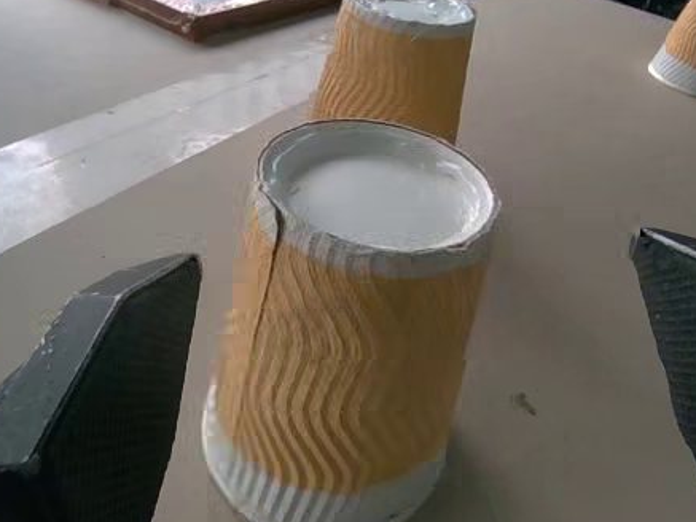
1. Quick one: point 152,225 nearer the lens than point 446,333? Answer yes or no.
No.
2. In this picture, how far from the camera is point 145,352? Measure in centimeters.
8.0
3. Determine whether point 660,260 is positioned farther from the camera than point 93,110. Answer yes or no.
No.
4. How far does point 332,494 lie from the point of view of this shot? Measure in centimeters.
15.0
5. What's the range from the camera to point 547,376? Measure in centimeters.
21.1
6. Checking: how far is point 446,333 from point 547,376? Measure in centimeters.
8.8
7. If you measured straight from point 152,225 to point 93,110 with a ruler, what would you get? Measure in centimeters.
9.9
